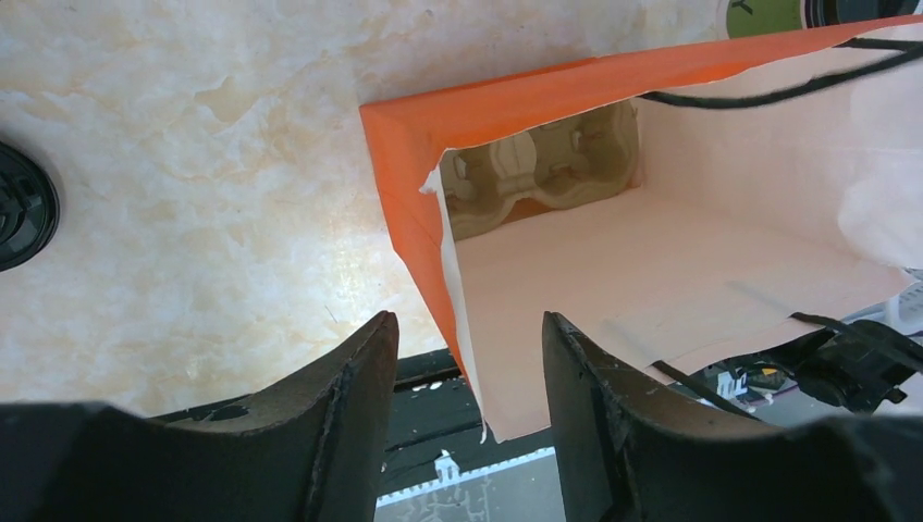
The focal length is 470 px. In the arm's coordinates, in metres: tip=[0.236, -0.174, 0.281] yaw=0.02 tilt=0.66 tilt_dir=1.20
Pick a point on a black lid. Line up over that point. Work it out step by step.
Black lid: at (27, 189)
Where the gripper would land: (377, 204)
Gap right in the image ~ -0.233 m
Gap up in the image ~ 0.021 m
Image right, in the arm's axes = (cos(yaw), sin(yaw)) = (cos(0.02), sin(0.02)) = (1.000, 0.020)
Image up, in the arm's axes = (-sin(yaw), cos(yaw)) = (-0.020, 1.000)
Move = gap right * image right + gap up * image up = -0.233 * (1.000, 0.020) + 0.021 * (-0.020, 1.000) = (-0.233, 0.016) m
Target = tip + move = (0.236, -0.174) + (-0.233, 0.016) = (0.003, -0.158) m
Length of the move = sqrt((-0.233)**2 + 0.016**2) = 0.234 m
Lined up already (within 0.02 m)? 0.234 >= 0.02, so no
